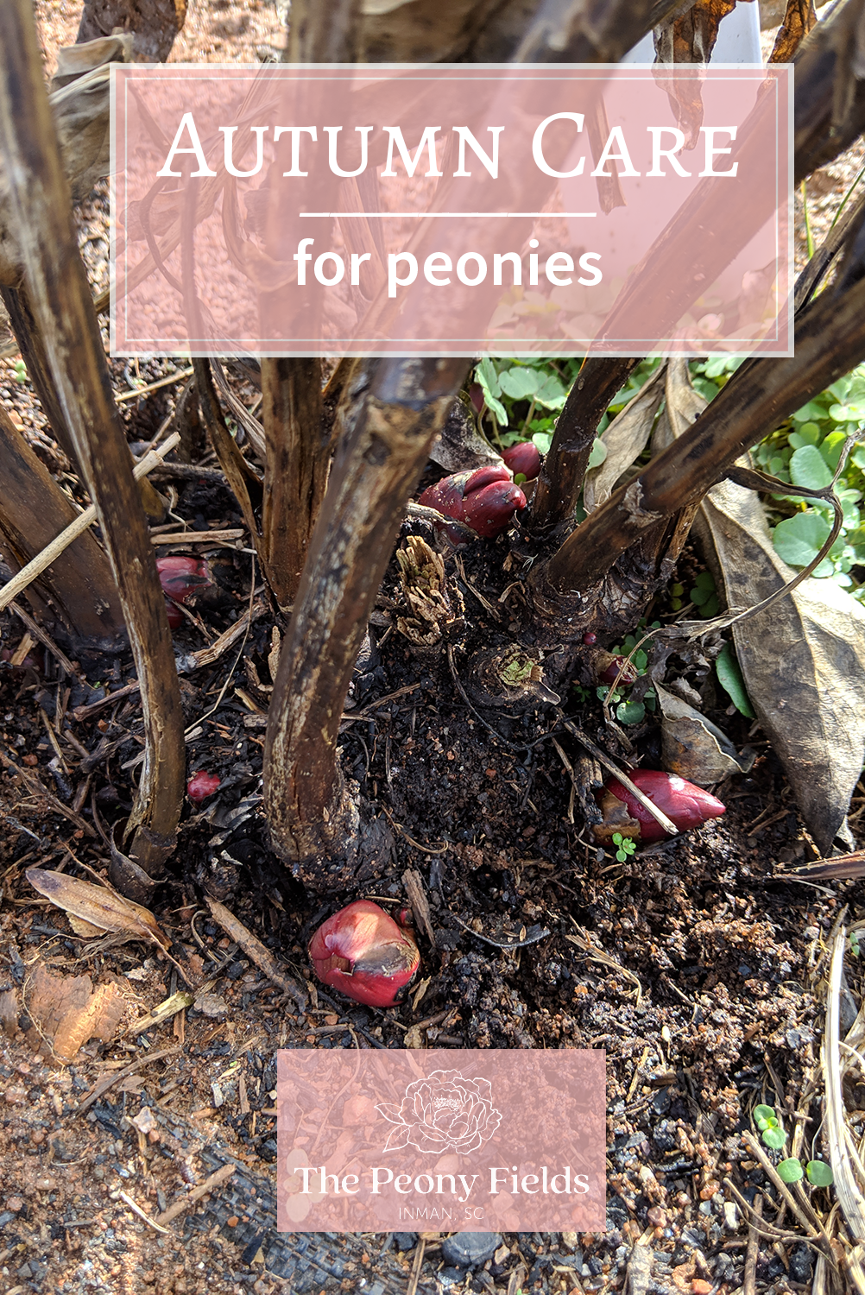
Input: Which one's nearer, the brown woody stalk at [346, 611] or the point at [165, 1085]?
Output: brown woody stalk at [346, 611]
Input: What's the z-distance of the point at [280, 338] from the camera (inches)? Just the number.
Output: 7.2
Input: Tell me how far into the scene the point at [461, 43] sits, measured from the camera. Give it in inches. Just the number.
Output: 6.5
Input: The point at [565, 79] — depth (inches)? Just the number.
Output: 5.7
Input: how far the brown woody stalk at [346, 611] from the point at [280, 338]
Give it in inches. Just the number.
Output: 2.2
